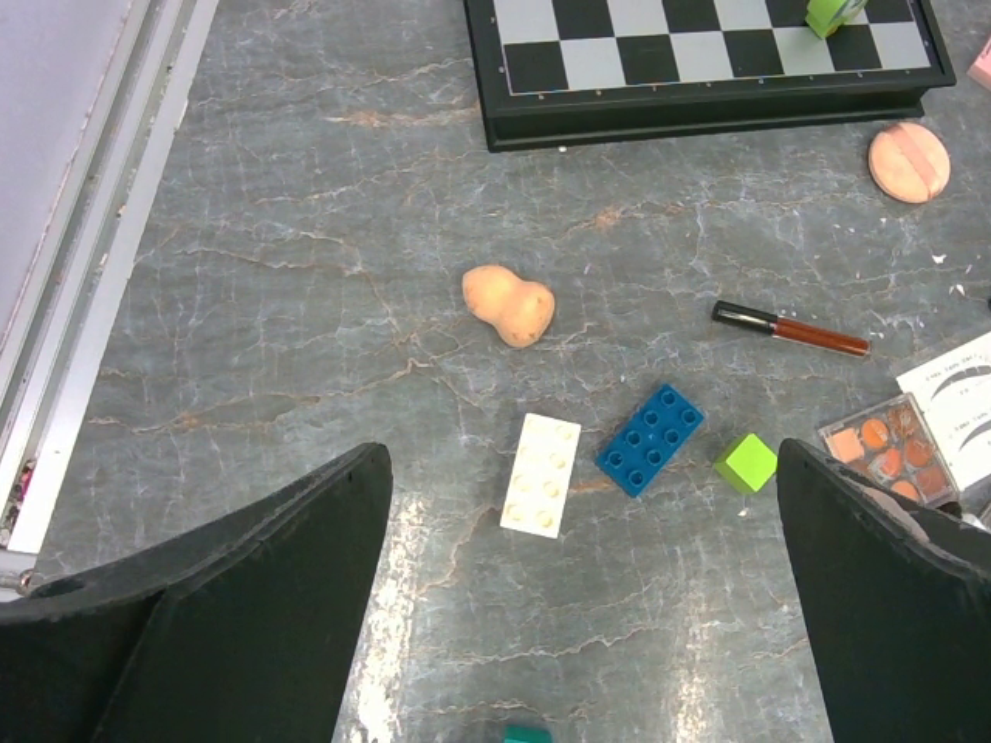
The lip gloss at <731, 313>: still ahead of the fingertips after they advance 0.13 m in the direction they face? (yes/no) Answer: yes
Find the left/right offset of the lip gloss at <731, 313> relative to the tips of the gripper. Answer: 0.091 m right
